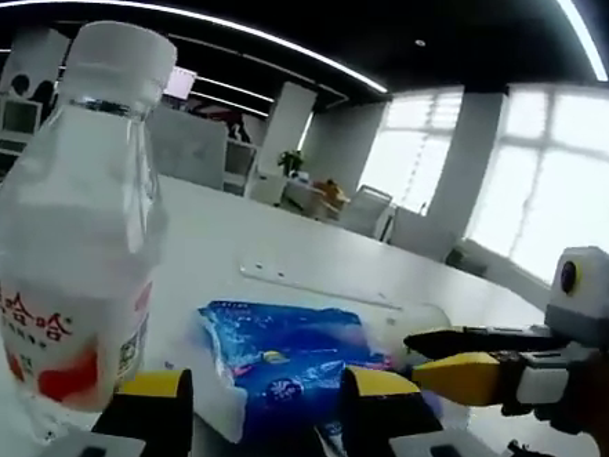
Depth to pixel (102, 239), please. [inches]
Its depth is about 2.3 inches.
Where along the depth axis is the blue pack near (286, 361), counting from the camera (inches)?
It's 5.7 inches away.
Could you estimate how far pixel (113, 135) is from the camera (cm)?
It's 5.9 centimetres away.
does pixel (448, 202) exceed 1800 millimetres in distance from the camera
yes
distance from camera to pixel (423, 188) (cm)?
About 334.7 centimetres from the camera.
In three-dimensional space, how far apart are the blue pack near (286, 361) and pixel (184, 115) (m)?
1.324 metres or so.
